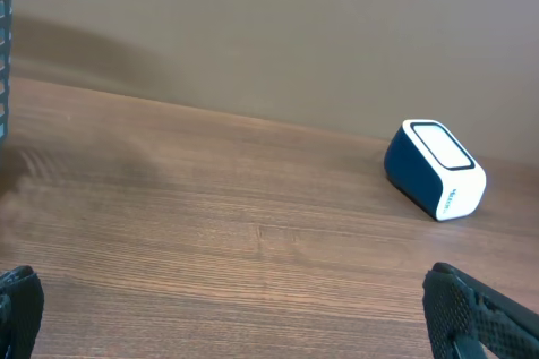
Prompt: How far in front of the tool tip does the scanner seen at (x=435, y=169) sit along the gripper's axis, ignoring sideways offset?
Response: 32.7 cm

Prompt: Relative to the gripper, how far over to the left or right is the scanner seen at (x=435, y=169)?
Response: Right 24.7 cm

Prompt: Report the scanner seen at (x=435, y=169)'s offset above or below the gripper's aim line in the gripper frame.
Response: Down 14.1 cm

